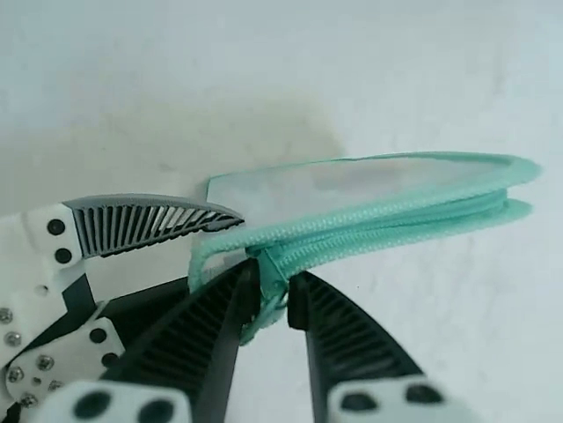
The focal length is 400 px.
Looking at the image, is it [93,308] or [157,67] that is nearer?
[93,308]

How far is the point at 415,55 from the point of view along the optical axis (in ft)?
1.201

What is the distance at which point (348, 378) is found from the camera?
8.3cm

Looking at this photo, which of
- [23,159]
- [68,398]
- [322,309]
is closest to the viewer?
[68,398]

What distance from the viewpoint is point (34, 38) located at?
1.100ft

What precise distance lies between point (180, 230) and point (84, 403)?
0.317 ft

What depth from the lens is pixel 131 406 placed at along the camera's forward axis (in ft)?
0.237

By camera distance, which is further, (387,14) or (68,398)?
(387,14)

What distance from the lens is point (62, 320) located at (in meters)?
0.141

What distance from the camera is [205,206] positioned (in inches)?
6.60

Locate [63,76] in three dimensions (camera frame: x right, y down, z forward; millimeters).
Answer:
(-190, -113, 333)

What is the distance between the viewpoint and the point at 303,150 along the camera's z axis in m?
0.340

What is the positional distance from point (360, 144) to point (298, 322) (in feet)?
0.830

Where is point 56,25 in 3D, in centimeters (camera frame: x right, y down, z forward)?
(-20.0, -15.9, 33.9)

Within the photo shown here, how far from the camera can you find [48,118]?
32.6 cm

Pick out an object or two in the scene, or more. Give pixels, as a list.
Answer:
- mint-green zipper band [396, 217]

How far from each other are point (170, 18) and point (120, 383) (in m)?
0.346

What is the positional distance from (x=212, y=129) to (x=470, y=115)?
0.757ft
